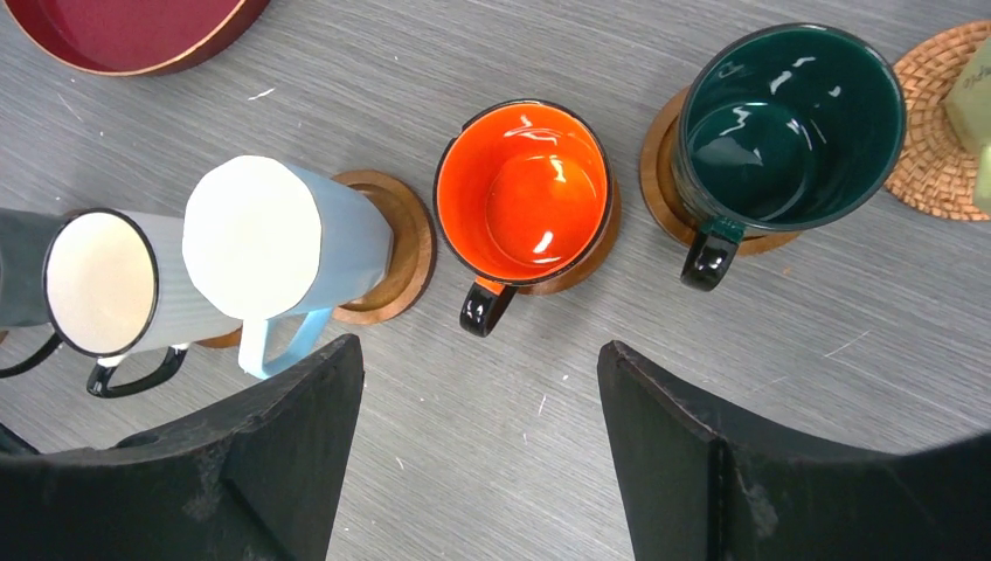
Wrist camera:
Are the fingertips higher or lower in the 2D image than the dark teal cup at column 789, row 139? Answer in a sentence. In the 2D image, the fingertips appear lower than the dark teal cup at column 789, row 139.
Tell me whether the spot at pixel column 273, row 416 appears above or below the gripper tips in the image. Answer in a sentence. The spot at pixel column 273, row 416 appears below the gripper tips in the image.
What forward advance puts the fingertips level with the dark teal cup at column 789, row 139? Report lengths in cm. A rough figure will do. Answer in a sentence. Looking down the gripper's axis, the fingertips are behind the dark teal cup at column 789, row 139 by 16 centimeters.
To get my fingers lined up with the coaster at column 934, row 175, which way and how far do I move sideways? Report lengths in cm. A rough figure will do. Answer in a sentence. Lining my fingers up with the coaster at column 934, row 175 takes a sideways move of 25 centimeters right.
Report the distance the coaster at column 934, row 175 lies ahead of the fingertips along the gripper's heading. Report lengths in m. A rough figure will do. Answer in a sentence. The approach depth from the fingertips to the coaster at column 934, row 175 is about 0.14 meters.
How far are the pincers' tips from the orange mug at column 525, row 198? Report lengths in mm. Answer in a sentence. The orange mug at column 525, row 198 is located 193 millimeters from the end effector's fingertips.
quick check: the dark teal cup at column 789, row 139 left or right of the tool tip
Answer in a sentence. To grasp the dark teal cup at column 789, row 139, the jaws have to slide right.
